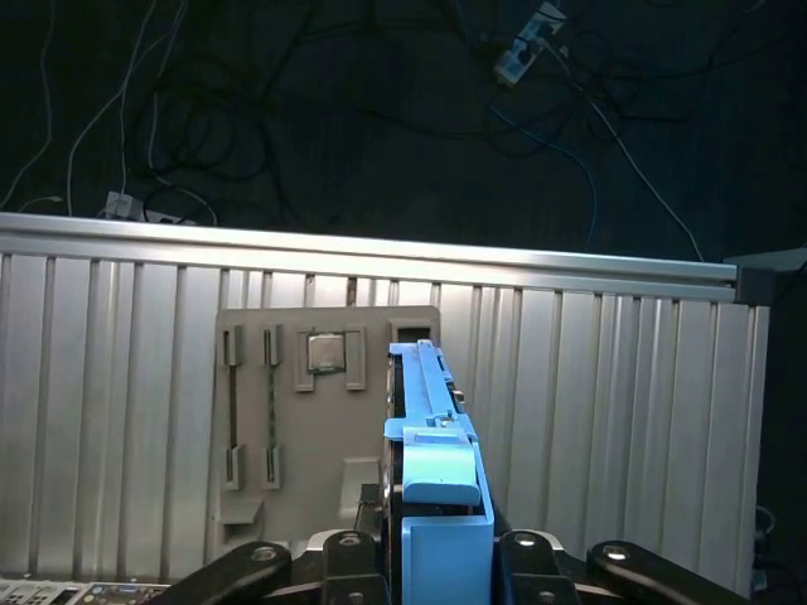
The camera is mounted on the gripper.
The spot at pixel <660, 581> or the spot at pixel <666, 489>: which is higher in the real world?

It's the spot at pixel <660, 581>.

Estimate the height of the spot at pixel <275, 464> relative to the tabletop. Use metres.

It's 0.027 m up.

